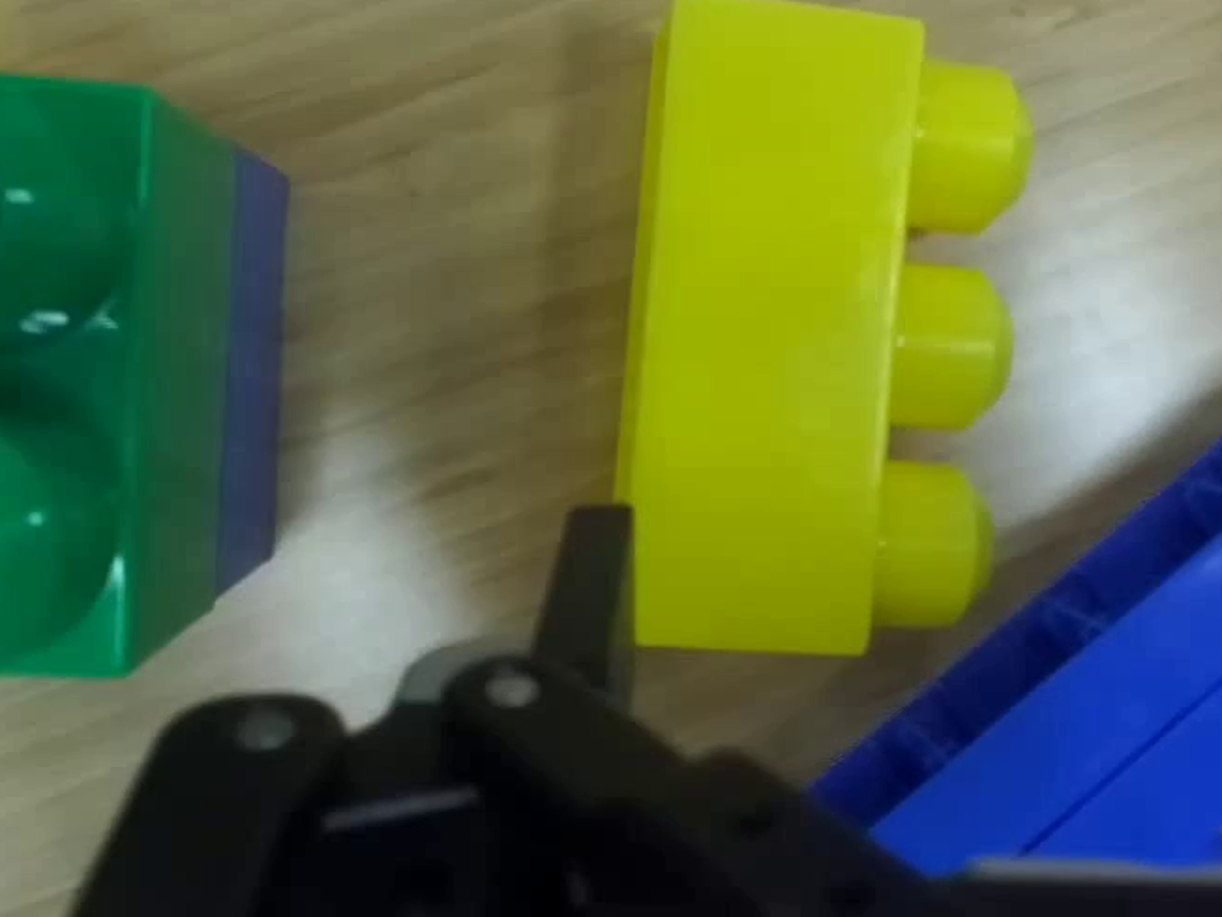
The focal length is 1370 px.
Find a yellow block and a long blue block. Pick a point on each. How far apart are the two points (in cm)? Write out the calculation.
Yellow block: at (773, 334), depth ≈ 19.0 cm
Long blue block: at (1164, 636), depth ≈ 19.8 cm
Gap in the image plane ≈ 7.1 cm
Depth gap = 19.8 − 19.0 = 0.8 cm
Distance = √(gap in the image plane² + depth gap²) = √(7.1² + 0.8²) = 7.1 cm
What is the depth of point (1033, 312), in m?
0.231
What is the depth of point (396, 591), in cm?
21.7
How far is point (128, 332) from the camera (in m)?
0.142
